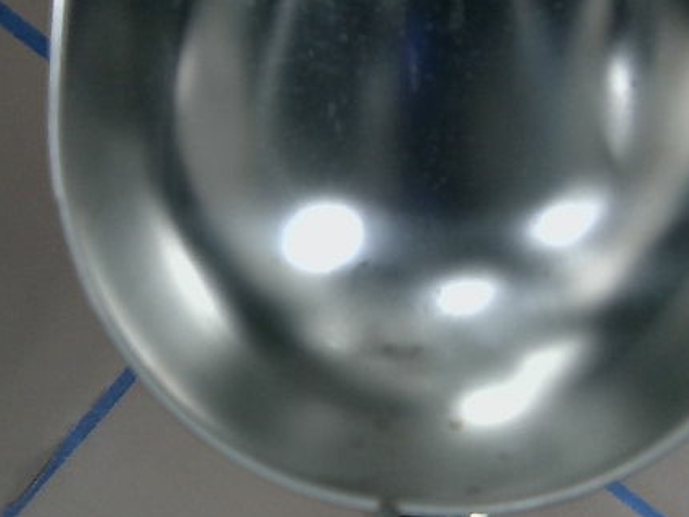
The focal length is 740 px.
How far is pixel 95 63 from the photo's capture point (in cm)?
9.2

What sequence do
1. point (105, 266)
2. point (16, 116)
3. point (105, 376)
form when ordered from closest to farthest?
1. point (105, 266)
2. point (16, 116)
3. point (105, 376)

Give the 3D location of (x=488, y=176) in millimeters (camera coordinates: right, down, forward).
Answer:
(18, -10, 95)

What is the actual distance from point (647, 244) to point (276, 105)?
0.163ft

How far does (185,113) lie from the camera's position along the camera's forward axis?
9.5cm

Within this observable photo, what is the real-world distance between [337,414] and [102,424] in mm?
403

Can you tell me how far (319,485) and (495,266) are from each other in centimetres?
3.5

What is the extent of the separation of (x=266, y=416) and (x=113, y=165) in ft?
0.119

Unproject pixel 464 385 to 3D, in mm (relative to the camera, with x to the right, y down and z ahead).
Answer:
(14, 14, 85)

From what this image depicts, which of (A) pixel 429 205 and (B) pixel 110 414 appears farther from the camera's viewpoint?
(B) pixel 110 414

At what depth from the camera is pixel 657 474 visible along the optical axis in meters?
0.488

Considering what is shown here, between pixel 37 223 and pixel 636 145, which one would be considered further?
pixel 37 223

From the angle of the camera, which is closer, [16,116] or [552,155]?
[552,155]

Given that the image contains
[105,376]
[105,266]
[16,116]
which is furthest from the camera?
[105,376]

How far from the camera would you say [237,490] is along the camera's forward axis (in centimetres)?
47.4

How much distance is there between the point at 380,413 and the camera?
0.271ft

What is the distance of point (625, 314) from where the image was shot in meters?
0.090

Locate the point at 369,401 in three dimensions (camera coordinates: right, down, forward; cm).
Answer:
(0.3, 1.6, 8.4)

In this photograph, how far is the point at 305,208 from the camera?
0.309 feet

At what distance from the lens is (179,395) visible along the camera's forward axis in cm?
8.4

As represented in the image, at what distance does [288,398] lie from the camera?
8.4cm

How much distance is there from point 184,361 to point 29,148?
0.336m
